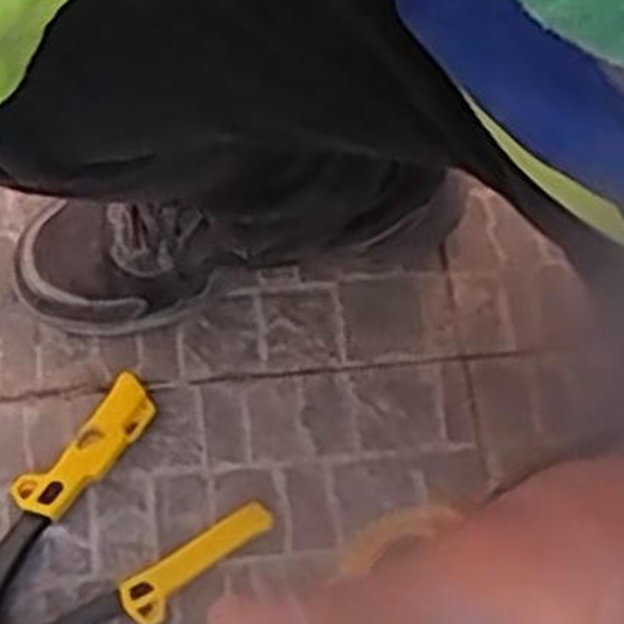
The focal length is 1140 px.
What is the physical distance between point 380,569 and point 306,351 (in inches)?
20.95

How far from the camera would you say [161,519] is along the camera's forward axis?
2.373 ft

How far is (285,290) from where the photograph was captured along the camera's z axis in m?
0.785

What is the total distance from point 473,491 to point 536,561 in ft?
1.694

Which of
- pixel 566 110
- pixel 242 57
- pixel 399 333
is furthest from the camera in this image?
pixel 399 333

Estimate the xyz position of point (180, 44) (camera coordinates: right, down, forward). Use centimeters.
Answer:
(-4.5, -9.3, 39.0)

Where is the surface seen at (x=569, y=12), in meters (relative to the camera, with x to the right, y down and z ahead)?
(0.043, -0.050, 0.198)

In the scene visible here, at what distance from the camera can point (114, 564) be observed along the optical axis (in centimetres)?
71.2

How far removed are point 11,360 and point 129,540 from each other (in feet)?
0.477

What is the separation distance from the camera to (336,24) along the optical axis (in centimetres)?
41.1

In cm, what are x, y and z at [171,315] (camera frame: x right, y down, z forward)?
(-9.5, 0.3, 76.9)

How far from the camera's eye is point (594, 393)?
0.776 meters

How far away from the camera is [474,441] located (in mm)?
762

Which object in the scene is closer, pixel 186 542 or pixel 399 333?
pixel 186 542

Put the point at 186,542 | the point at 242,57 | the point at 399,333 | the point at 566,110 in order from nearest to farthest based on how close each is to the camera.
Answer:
the point at 566,110 < the point at 242,57 < the point at 186,542 < the point at 399,333

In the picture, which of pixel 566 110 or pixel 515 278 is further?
pixel 515 278

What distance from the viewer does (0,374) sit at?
2.451ft

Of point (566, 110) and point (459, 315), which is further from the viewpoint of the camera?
point (459, 315)

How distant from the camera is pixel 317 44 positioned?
41.4 cm

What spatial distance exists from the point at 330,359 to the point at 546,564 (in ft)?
1.757

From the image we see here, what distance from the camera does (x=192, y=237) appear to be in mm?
714

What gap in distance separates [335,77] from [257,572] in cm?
38.4

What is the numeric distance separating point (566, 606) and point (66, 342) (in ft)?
1.839
